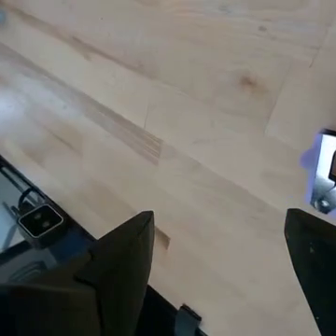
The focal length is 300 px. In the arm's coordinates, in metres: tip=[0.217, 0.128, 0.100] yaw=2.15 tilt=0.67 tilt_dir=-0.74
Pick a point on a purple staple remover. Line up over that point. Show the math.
Purple staple remover: at (325, 178)
Going straight down, the gripper lands at: (309, 137)
Error right in the picture ≈ 0.016 m
Error up in the picture ≈ -0.015 m
Picture right, in the arm's axes = (cos(yaw), sin(yaw)) = (cos(2.15), sin(2.15)) = (-0.547, 0.837)
Picture up, in the arm's axes = (-sin(yaw), cos(yaw)) = (-0.837, -0.547)
Move = error right × picture right + error up × picture up = 0.016 × (-0.547, 0.837) + (-0.015) × (-0.837, -0.547) = (0.004, 0.022) m
Goal = tip + move = (0.217, 0.128) + (0.004, 0.022) = (0.221, 0.150) m
Length of the move = √(0.004² + 0.022²) = 0.022 m
Lined up before moving (within 0.02 m)? 0.022 ≥ 0.02, so no
